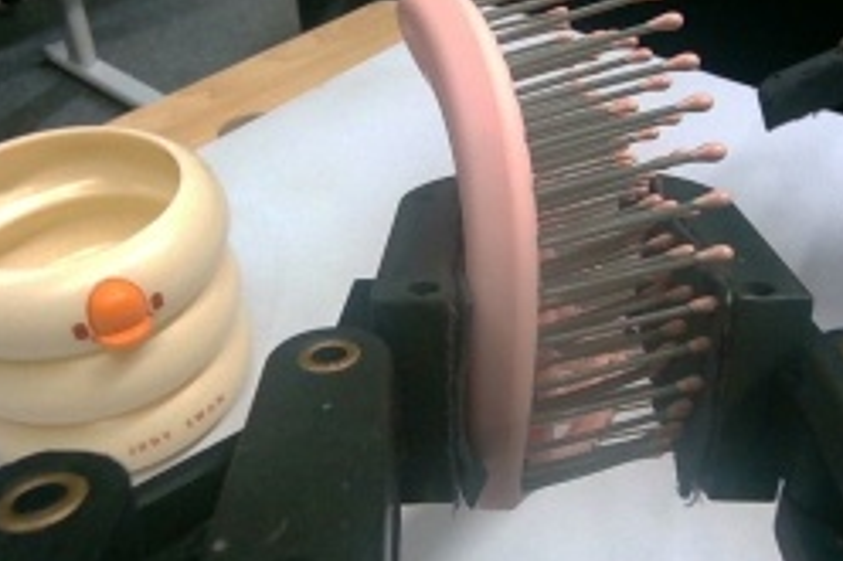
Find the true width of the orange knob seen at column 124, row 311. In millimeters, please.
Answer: 20 millimeters.
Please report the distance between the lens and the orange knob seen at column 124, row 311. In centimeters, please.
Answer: 22.2 centimeters.
